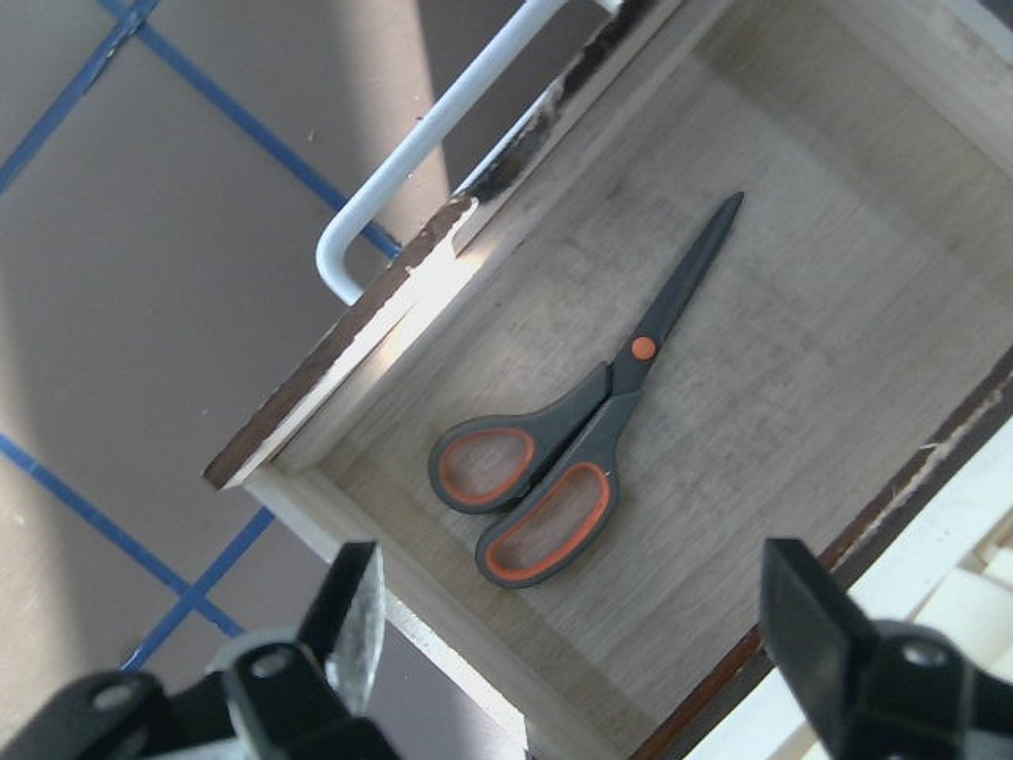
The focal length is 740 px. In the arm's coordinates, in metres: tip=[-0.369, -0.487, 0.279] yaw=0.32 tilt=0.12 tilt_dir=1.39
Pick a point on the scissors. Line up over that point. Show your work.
Scissors: pixel (543, 463)
Where the gripper would land: (533, 425)
Error right in the picture ≈ 0.004 m
Error up in the picture ≈ -0.017 m
Picture right, in the arm's axes = (cos(yaw), sin(yaw)) = (cos(0.32), sin(0.32)) = (0.949, 0.315)
Picture up, in the arm's axes = (-sin(yaw), cos(yaw)) = (-0.315, 0.949)
Move = error right * picture right + error up * picture up = 0.004 * (0.949, 0.315) + (-0.017) * (-0.315, 0.949) = (0.009, -0.015) m
New position = tip + move = (-0.369, -0.487) + (0.009, -0.015) = (-0.360, -0.502) m
Distance to move = sqrt(0.009^2 + (-0.015)^2) = 0.017 m
Already lined up (within 0.02 m)? 0.017 < 0.02, so yes
